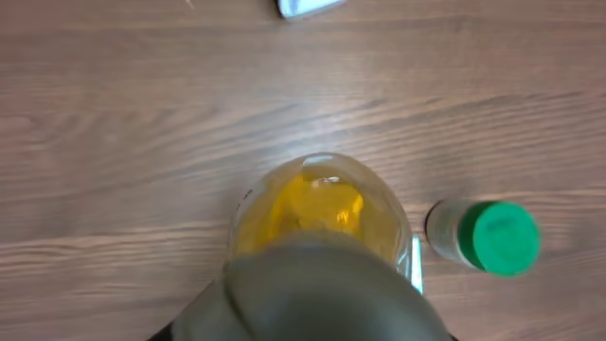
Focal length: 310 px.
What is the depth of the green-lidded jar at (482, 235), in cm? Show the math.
Actual size ≈ 6.2 cm
Opposite edges: (481, 270), (483, 201)
Size in the image = sqrt((483 - 481)^2 + (270 - 201)^2) = 69 px
Distance = focal length * actual size / size in the image = 310 * 6.2 / 69 = 27.9 cm
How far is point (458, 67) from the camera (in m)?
0.370
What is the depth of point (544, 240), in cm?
37.0
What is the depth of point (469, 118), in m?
0.368
